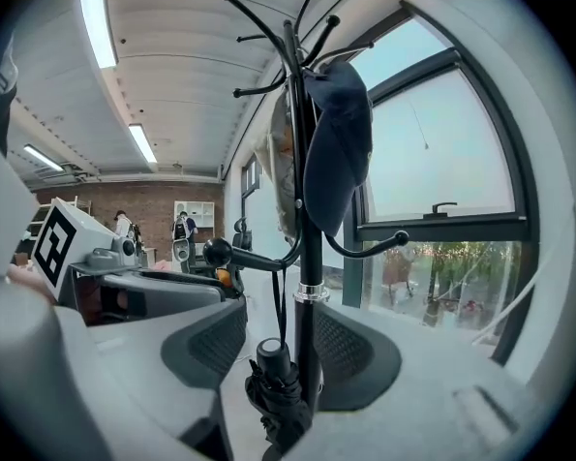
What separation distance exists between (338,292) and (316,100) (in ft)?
3.789

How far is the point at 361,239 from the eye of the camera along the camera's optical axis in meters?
0.829

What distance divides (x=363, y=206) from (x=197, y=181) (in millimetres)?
3829

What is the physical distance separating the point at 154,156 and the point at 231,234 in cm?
218.8

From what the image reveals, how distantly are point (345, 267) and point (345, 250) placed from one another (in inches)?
30.39

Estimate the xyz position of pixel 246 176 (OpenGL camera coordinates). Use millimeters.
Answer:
(-897, 1169, -2989)

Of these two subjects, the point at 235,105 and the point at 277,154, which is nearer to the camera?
the point at 277,154

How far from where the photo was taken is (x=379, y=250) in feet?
0.603

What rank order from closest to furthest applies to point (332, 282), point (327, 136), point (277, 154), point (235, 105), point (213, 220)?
point (327, 136) → point (277, 154) → point (332, 282) → point (235, 105) → point (213, 220)

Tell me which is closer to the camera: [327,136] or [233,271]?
[327,136]

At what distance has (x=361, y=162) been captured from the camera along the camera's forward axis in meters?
0.146

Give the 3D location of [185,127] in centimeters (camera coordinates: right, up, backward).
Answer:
(-168.2, 171.9, -180.1)

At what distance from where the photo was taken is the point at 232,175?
294.2cm

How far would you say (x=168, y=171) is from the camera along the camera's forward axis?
2870mm

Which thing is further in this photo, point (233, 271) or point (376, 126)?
point (233, 271)

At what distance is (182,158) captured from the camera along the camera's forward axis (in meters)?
2.647

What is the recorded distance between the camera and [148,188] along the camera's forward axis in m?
2.673

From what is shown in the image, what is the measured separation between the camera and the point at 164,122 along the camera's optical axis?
1531mm

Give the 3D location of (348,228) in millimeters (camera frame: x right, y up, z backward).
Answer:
(367, 15, -863)

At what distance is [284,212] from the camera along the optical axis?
0.172m

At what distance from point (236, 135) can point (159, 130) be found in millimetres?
1372

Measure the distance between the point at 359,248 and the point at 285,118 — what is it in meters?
0.844

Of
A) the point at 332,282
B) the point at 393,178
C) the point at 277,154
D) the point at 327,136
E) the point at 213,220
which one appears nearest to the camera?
the point at 327,136
